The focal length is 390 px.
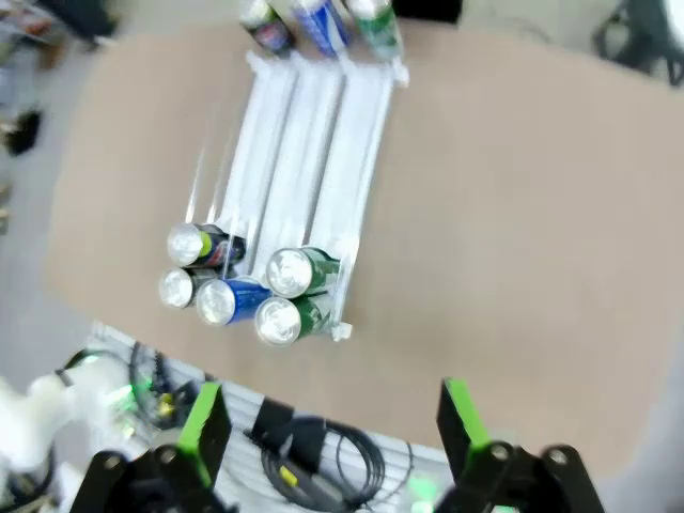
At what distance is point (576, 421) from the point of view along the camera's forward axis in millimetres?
434

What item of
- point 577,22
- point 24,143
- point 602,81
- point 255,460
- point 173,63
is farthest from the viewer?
point 24,143

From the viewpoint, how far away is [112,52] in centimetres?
67.1

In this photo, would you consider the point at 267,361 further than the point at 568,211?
Yes

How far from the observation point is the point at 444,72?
0.482 meters

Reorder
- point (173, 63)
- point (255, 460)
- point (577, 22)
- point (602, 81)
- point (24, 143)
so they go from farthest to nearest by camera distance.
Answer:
point (24, 143) > point (577, 22) > point (255, 460) > point (173, 63) > point (602, 81)

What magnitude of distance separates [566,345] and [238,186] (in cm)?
51.0

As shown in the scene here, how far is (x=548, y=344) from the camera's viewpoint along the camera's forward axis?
448mm

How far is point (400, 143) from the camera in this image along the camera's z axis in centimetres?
49.9

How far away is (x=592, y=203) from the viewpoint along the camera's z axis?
43.1 centimetres

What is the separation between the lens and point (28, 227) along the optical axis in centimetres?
194.8

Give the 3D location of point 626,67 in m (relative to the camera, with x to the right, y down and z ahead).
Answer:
(0.956, -0.667, 0.931)

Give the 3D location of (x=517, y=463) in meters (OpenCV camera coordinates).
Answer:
(0.046, 0.052, 0.086)

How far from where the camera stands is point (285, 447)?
2.251ft

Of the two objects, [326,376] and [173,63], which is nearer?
[326,376]

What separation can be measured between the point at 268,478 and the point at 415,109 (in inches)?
27.95

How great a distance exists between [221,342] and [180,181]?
10.71 inches

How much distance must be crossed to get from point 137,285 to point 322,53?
0.494m

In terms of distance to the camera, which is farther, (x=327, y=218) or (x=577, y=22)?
(x=577, y=22)

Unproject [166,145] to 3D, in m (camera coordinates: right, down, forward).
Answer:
(-0.306, -0.209, 0.607)

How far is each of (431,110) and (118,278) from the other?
59.8 centimetres

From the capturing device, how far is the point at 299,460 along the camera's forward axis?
679 millimetres

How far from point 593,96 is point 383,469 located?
70.3 centimetres
